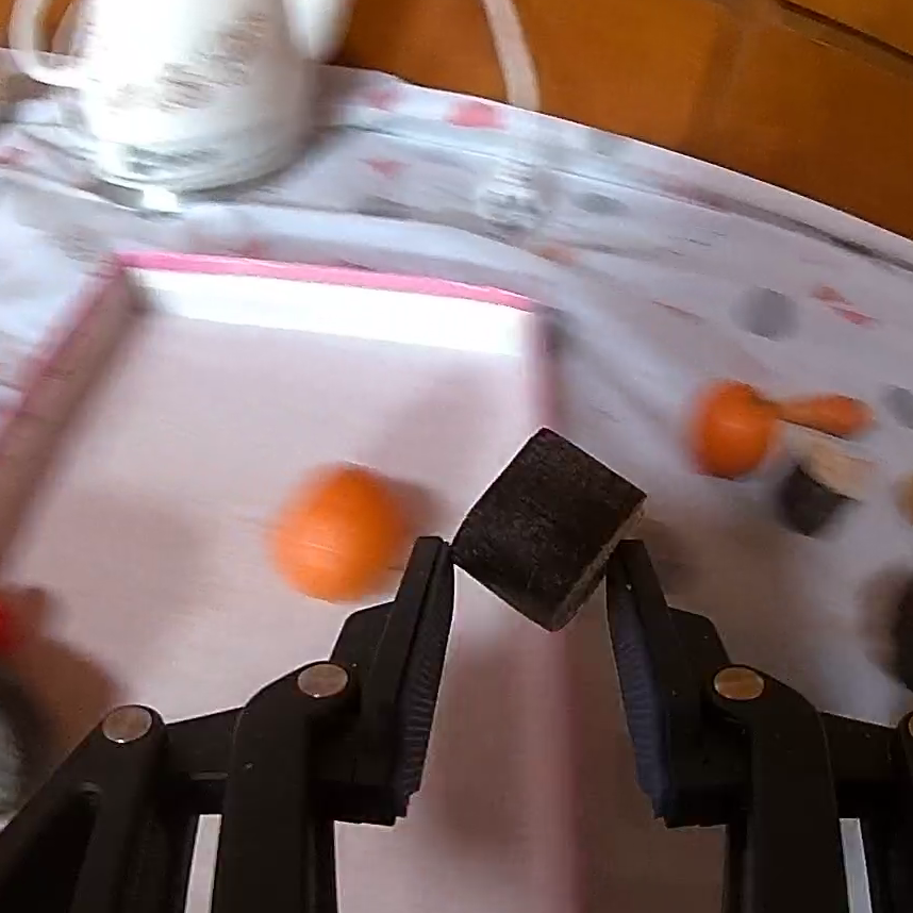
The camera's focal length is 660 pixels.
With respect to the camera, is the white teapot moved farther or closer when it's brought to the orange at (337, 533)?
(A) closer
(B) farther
A
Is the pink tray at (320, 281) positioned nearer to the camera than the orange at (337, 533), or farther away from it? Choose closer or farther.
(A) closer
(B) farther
B
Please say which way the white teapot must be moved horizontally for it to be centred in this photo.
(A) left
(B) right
B
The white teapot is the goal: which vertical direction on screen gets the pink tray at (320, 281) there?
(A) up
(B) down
A
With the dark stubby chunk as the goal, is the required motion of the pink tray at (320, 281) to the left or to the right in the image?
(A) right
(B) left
A
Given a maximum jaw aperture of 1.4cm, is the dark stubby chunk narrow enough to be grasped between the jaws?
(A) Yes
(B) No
B
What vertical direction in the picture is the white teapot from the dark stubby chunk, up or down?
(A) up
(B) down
A
